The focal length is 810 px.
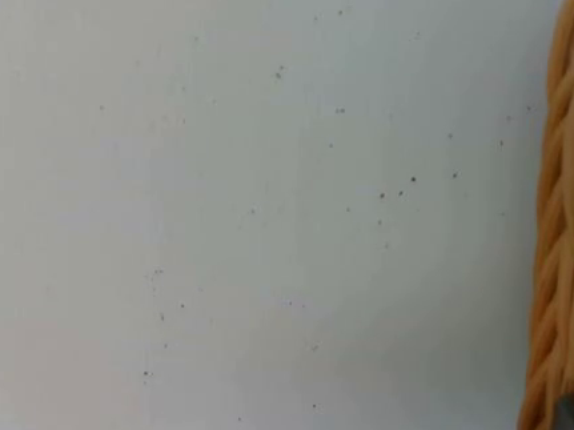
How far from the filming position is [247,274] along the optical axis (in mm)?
193

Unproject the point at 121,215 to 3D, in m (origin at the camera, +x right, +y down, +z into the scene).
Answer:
(-0.035, 0.000, 0.177)

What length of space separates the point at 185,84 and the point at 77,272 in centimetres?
4.6

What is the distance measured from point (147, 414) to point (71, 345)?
0.026m

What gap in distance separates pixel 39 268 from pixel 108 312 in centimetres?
1.8

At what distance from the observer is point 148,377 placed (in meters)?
0.189

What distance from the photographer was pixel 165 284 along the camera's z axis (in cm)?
18.5

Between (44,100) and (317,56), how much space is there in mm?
60

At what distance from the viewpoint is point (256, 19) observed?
7.04 inches

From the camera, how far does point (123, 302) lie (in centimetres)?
18.2

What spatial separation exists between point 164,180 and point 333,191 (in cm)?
4.1

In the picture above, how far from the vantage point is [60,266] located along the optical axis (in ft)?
0.573

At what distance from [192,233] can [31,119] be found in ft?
0.138

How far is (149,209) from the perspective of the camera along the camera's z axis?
0.589 ft

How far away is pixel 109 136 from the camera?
6.78 inches

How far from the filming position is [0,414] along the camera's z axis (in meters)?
0.177

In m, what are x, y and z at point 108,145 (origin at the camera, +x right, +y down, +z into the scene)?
(-0.037, -0.014, 0.172)

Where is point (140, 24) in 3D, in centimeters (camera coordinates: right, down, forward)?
(-3.0, -3.9, 16.9)
